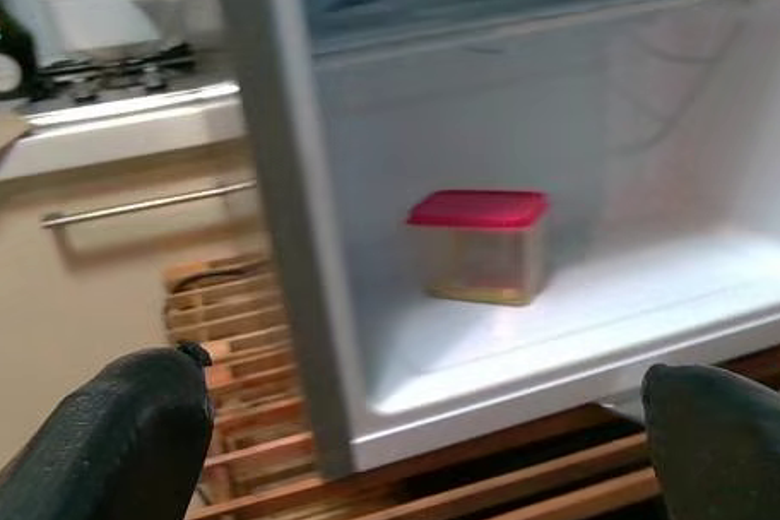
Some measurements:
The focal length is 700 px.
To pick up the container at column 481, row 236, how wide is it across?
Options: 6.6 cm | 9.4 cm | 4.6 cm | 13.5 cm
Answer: 9.4 cm
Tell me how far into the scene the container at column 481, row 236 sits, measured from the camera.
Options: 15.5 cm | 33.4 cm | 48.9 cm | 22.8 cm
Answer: 48.9 cm
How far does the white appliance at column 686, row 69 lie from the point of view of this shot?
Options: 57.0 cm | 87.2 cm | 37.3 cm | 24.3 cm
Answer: 57.0 cm
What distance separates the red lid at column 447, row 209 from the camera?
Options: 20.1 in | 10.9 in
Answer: 20.1 in
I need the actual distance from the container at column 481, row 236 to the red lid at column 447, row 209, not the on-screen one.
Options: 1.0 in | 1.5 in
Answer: 1.5 in
